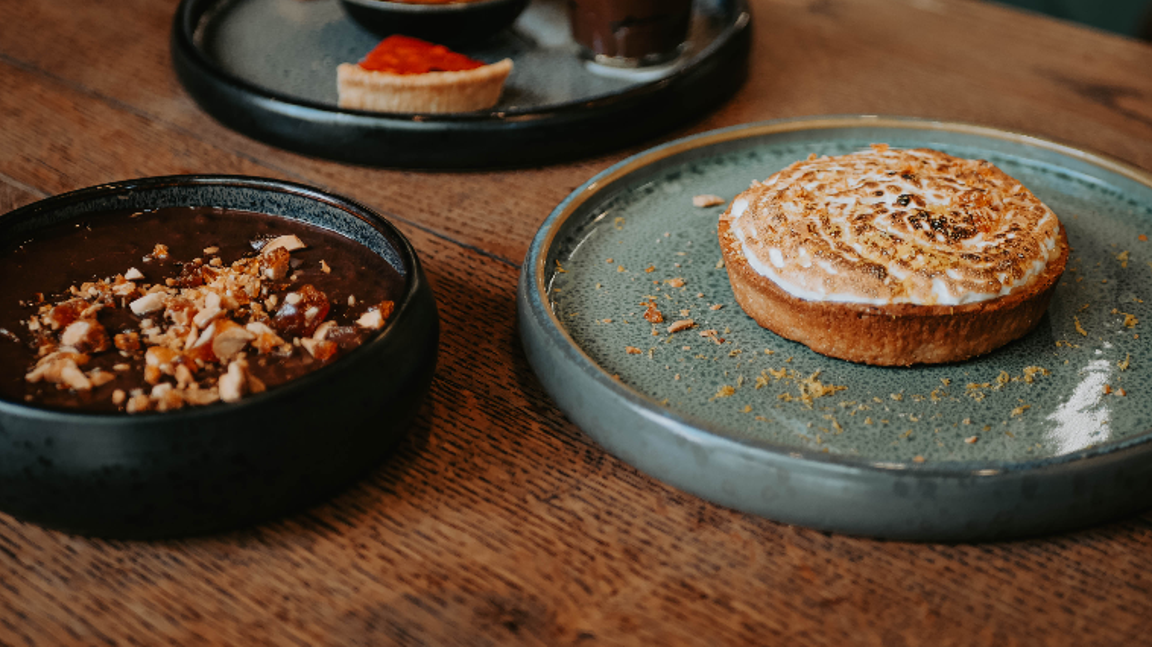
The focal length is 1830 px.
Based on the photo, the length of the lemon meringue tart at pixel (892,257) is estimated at 10cm.
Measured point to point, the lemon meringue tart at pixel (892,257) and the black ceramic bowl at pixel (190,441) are 20cm apart.
